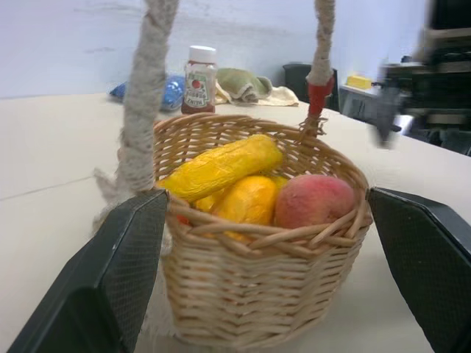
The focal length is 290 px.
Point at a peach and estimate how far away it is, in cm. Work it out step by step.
Location: (311, 200)
Edge pixels: (276, 205), (354, 193)
Size in pixels = sqrt((354 - 276)^2 + (205 - 193)^2) = 79 px
Actual size ≈ 5.6 cm
Distance from the camera = focal length * actual size / size in pixels = 290 * 5.6 / 79 = 20.6 cm
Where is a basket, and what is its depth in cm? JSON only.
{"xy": [238, 294], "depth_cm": 16.3}
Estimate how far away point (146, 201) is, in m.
0.084
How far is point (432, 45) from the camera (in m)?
0.171
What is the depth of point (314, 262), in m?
0.162
